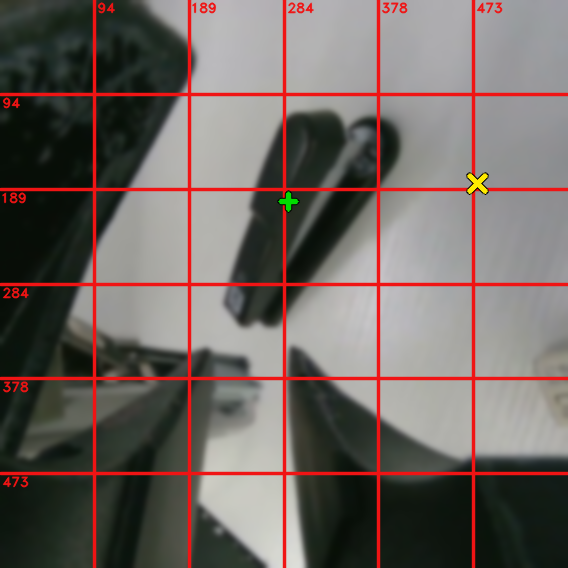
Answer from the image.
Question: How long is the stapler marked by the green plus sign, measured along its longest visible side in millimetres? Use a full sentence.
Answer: The true length of the stapler marked by the green plus sign, not its pixel size, is 139mm.

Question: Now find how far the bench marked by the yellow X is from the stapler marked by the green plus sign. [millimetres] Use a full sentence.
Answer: As the crow flies, the stapler marked by the green plus sign to the bench marked by the yellow X is 95mm.

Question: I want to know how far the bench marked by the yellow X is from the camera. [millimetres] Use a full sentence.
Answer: In camera coordinates, the bench marked by the yellow X has a depth of 239mm.

